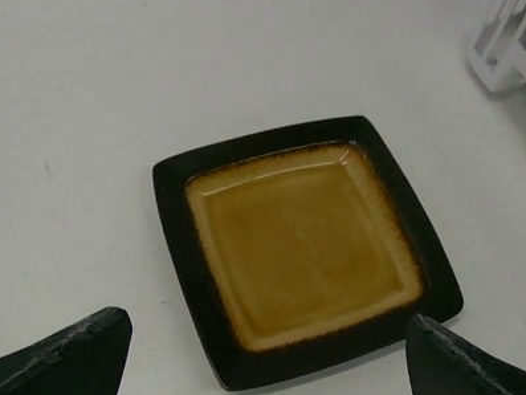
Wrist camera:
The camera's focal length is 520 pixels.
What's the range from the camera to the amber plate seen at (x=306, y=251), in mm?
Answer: 407 mm
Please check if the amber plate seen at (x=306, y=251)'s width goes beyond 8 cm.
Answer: yes
